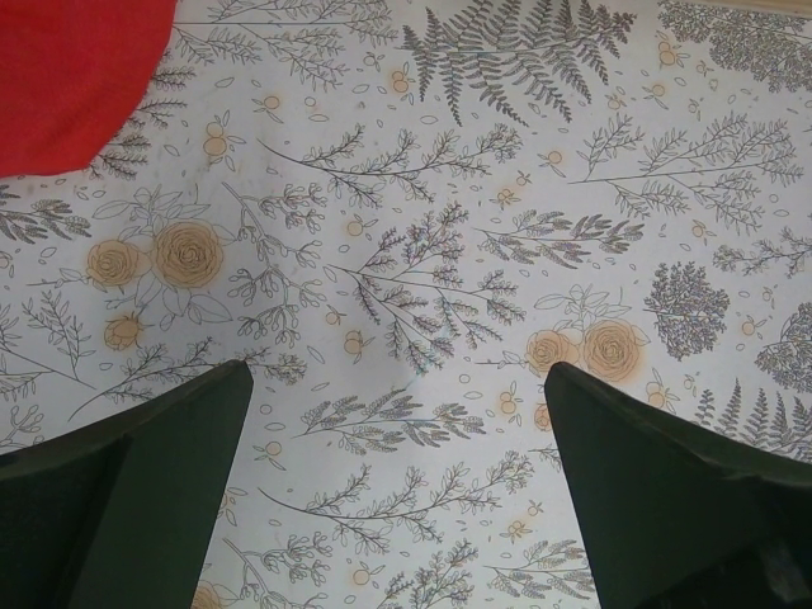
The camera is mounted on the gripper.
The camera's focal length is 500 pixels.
How far does the TCP still need to travel forward to reach the level of the red cloth at column 80, row 60?
=> 18.1 centimetres.
right shift needed to reach the red cloth at column 80, row 60?
=> No.
